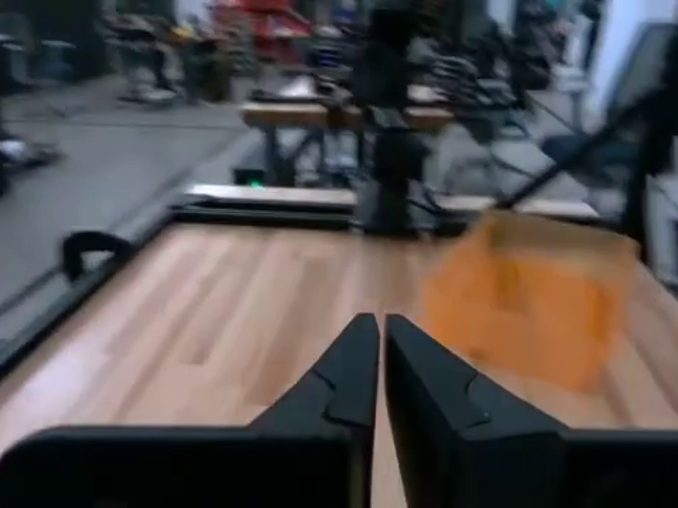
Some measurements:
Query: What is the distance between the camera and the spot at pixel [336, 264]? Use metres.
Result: Approximately 0.638 m
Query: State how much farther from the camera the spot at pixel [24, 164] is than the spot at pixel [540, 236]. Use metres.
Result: Approximately 2.993 m
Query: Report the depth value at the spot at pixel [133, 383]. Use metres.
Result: Approximately 0.437 m
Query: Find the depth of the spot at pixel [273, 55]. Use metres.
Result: Approximately 4.998 m
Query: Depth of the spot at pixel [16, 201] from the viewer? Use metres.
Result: Approximately 3.088 m
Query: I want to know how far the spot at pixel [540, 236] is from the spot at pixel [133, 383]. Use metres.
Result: Approximately 0.535 m
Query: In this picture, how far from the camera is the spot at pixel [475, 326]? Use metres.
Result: Approximately 0.450 m
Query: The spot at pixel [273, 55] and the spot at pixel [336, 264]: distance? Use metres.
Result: Approximately 4.925 m
